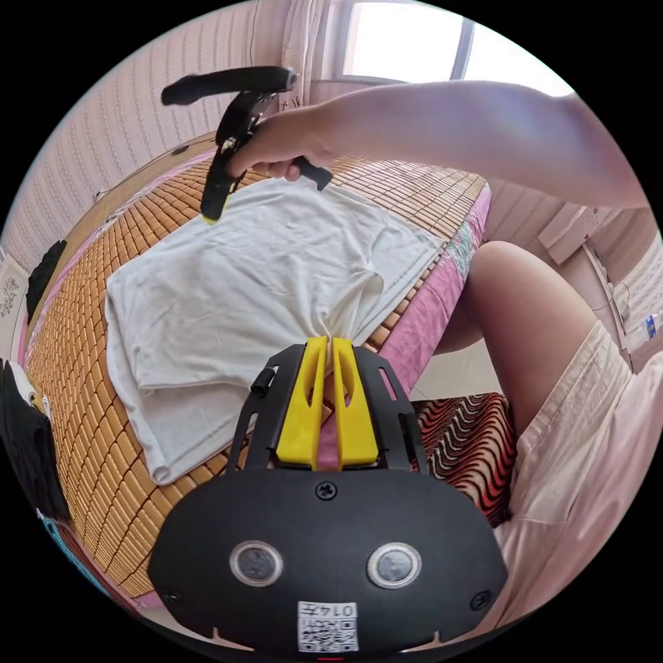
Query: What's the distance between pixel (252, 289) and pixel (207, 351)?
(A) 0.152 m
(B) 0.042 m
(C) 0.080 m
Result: (C)
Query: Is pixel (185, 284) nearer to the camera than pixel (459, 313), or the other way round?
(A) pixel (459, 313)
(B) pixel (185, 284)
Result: (B)
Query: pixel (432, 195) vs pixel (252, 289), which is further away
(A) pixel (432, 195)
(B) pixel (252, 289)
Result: (A)
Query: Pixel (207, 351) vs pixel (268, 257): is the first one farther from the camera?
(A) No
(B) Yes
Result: (A)
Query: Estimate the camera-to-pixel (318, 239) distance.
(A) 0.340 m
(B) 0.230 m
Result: (B)
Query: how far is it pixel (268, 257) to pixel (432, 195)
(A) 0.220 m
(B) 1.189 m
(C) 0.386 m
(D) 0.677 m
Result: (C)
